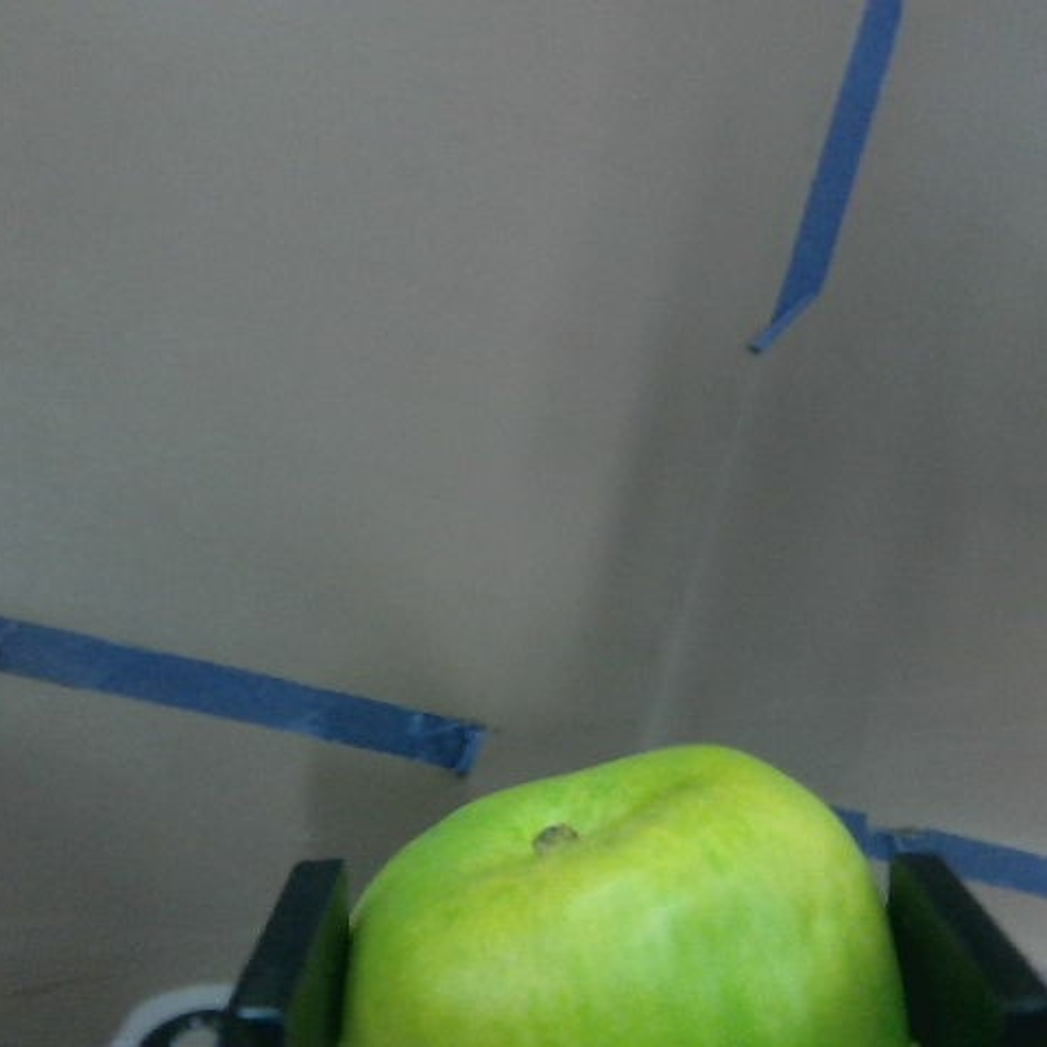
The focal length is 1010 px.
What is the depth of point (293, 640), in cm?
20.1
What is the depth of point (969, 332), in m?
0.238
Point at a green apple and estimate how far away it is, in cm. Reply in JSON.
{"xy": [675, 895], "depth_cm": 12.4}
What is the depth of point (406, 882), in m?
0.141
